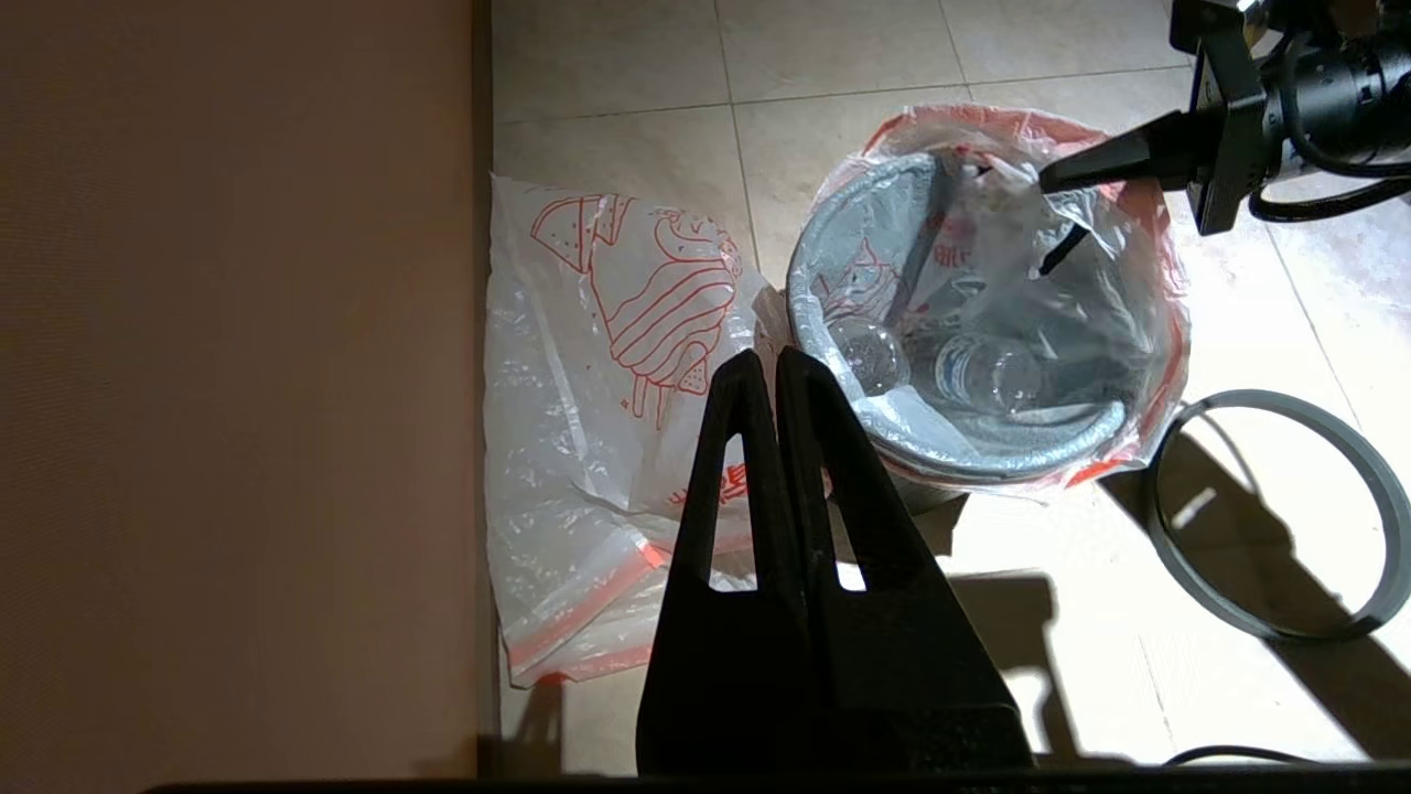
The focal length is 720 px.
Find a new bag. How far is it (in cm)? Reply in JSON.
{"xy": [618, 365], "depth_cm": 64.7}
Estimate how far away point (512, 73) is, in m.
0.929
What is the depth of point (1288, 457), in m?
0.753
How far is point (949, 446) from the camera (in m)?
0.461
